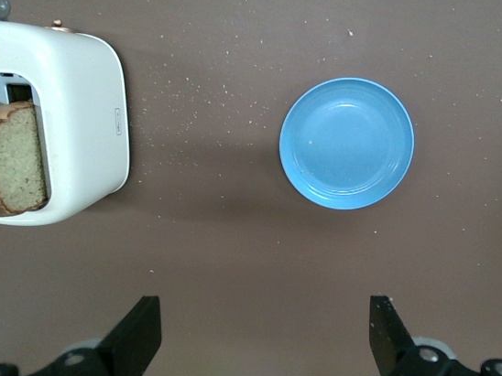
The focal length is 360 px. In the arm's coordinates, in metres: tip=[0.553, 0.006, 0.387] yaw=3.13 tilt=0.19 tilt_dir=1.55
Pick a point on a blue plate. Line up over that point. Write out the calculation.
Blue plate: pixel (348, 143)
Where the gripper would land: (281, 143)
Offset right in the image ≈ 0.101 m
Offset up in the image ≈ -0.005 m
Image right, in the arm's axes = (cos(yaw), sin(yaw)) = (cos(3.13), sin(3.13)) = (-1.000, 0.012)
Image up, in the arm's axes = (-sin(yaw), cos(yaw)) = (-0.012, -1.000)
Move = offset right × image right + offset up × image up = 0.101 × (-1.000, 0.012) + (-0.005) × (-0.012, -1.000) = (-0.101, 0.006) m
Goal = tip + move = (0.553, 0.006) + (-0.101, 0.006) = (0.452, 0.012) m
Length of the move = √((-0.101)² + 0.006²) = 0.101 m
Lined up before the move (within 0.02 m)? 0.101 ≥ 0.02, so no
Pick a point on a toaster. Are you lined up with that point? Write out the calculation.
Toaster: pixel (79, 120)
Where the gripper would land: (281, 143)
Offset right in the image ≈ -0.226 m
Offset up in the image ≈ 0.055 m
Image right, in the arm's axes = (cos(yaw), sin(yaw)) = (cos(3.13), sin(3.13)) = (-1.000, 0.012)
Image up, in the arm's axes = (-sin(yaw), cos(yaw)) = (-0.012, -1.000)
Move = offset right × image right + offset up × image up = -0.226 × (-1.000, 0.012) + 0.055 × (-0.012, -1.000) = (0.225, -0.058) m
Goal = tip + move = (0.553, 0.006) + (0.225, -0.058) = (0.778, -0.052) m
Length of the move = √(0.225² + (-0.058)²) = 0.232 m
Lined up (within 0.02 m)? 0.232 ≥ 0.02, so no
